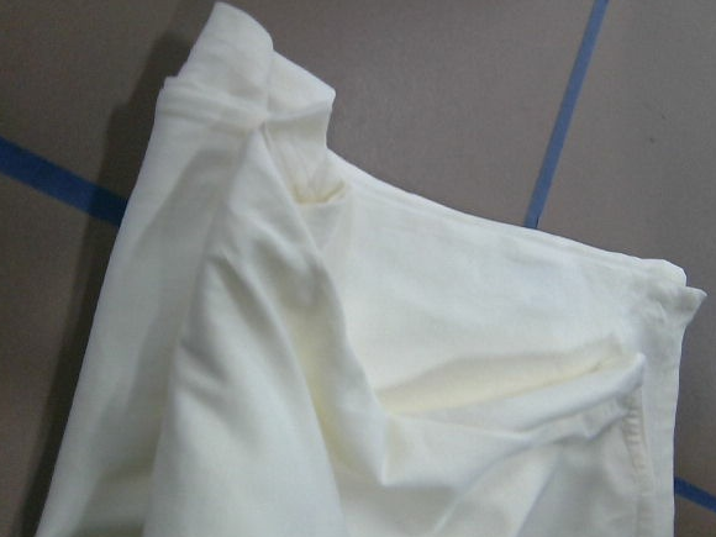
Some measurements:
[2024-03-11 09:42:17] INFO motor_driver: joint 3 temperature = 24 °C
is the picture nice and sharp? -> no, it's a bit soft and grainy.
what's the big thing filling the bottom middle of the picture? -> a piece of folded white fabric
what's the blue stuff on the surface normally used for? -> it looks like tape, which is normally used for marking lines or sticking things down.
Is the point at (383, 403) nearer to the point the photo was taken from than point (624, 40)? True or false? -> True.
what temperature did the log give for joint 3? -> the log gave 24 °c for joint 3.
